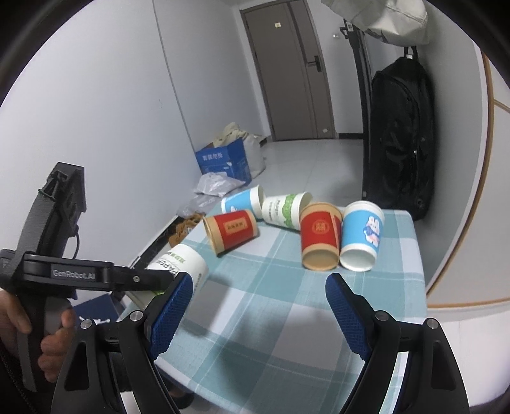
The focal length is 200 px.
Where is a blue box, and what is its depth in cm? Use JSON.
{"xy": [229, 158], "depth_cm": 122.2}
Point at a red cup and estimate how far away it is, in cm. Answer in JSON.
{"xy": [229, 230], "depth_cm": 30.4}
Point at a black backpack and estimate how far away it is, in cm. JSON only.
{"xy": [402, 130], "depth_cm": 28.1}
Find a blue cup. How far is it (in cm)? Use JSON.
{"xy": [363, 217], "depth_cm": 23.5}
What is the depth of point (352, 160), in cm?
149.6
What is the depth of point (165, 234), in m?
1.089
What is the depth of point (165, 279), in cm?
15.0
